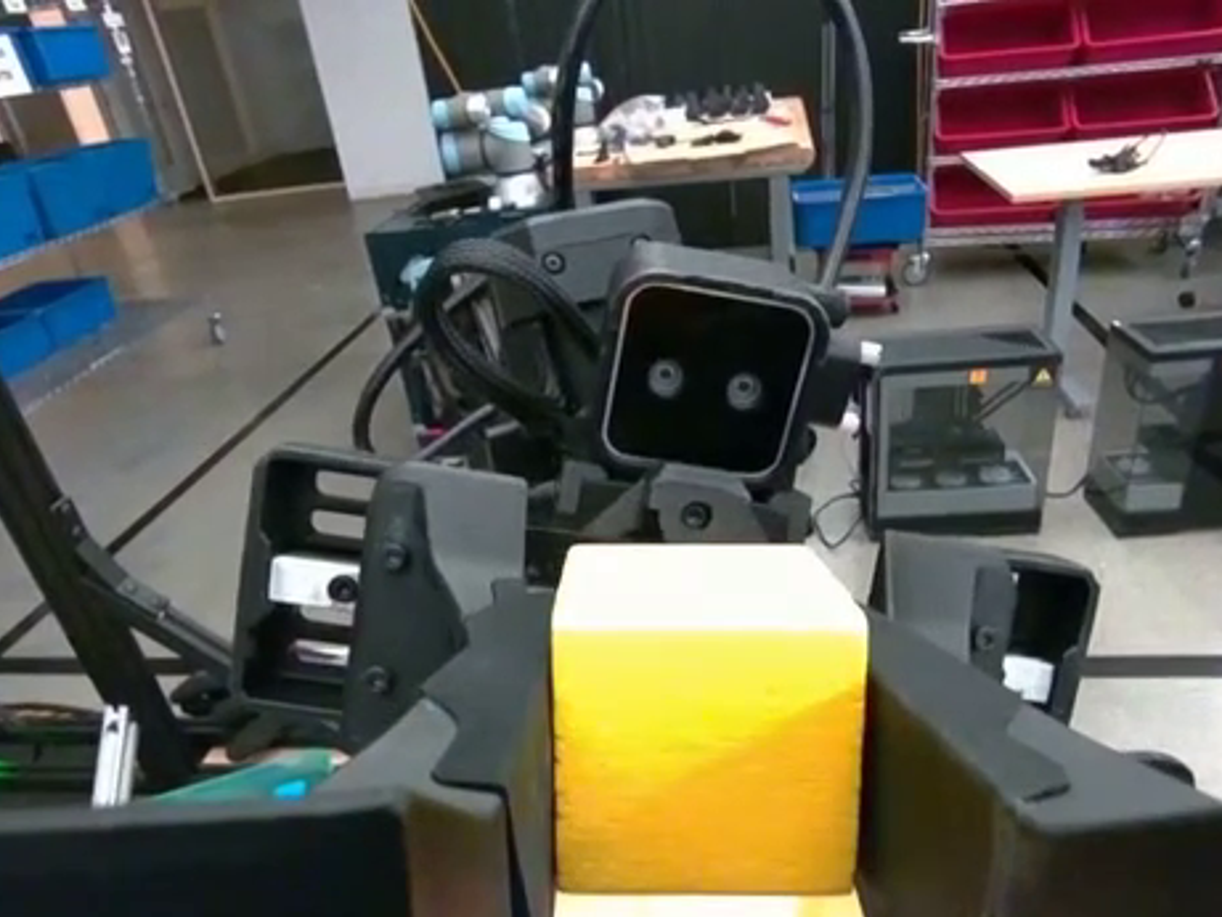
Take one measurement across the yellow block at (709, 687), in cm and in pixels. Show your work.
True span ≈ 3.7 cm
Endpoints: (709, 547), (709, 891)
Apparent span = 891 - 547 = 344 px
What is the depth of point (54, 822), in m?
0.04
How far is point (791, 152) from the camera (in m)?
2.28
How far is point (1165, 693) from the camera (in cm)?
178.5
